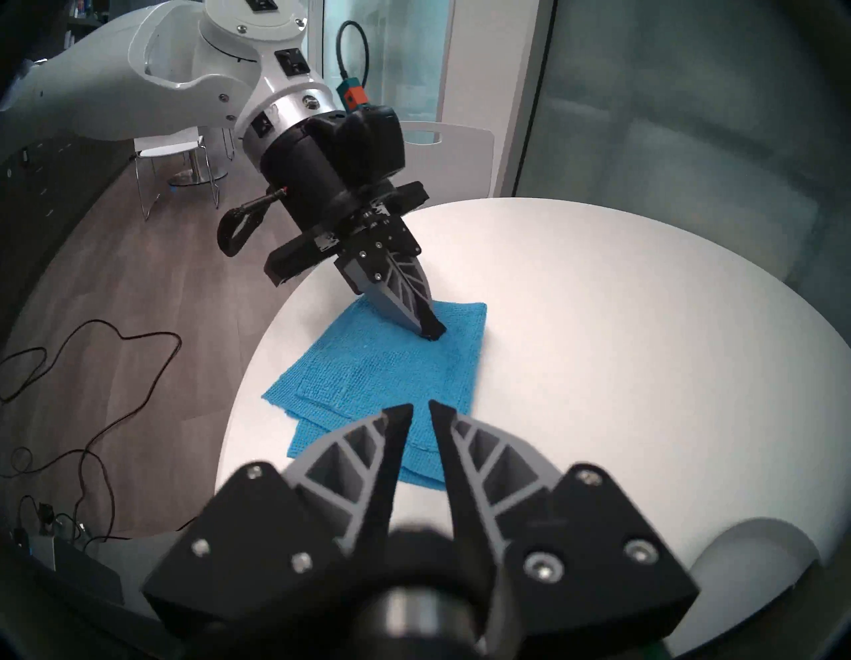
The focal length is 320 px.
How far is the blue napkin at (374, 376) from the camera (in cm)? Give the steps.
True size: about 12.3 cm
Edges: (298, 360), (471, 398)
Apparent size = sqrt((471 - 298)^2 + (398 - 360)^2) = 177 px
Depth = focal length * true size / apparent size = 320 * 12.3 / 177 = 22.2 cm
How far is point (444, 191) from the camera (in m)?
1.01
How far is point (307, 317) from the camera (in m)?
0.28
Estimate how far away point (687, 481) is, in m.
0.18
